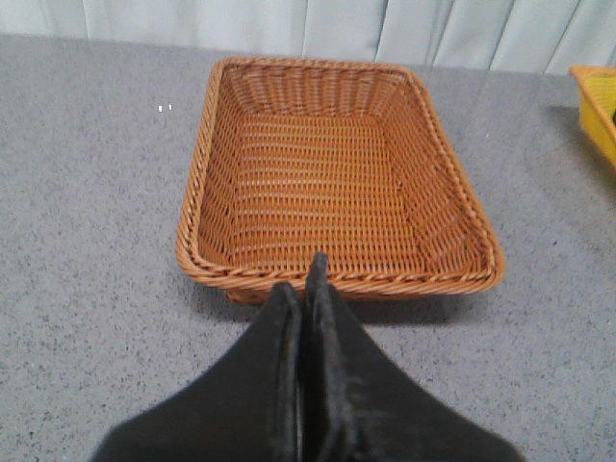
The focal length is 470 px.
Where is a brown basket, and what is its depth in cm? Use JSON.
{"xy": [325, 156], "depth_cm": 52.0}
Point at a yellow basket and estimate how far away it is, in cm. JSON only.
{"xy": [598, 81], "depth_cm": 60.5}
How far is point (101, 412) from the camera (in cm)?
31.0
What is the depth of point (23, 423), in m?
0.301
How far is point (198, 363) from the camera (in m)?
0.342
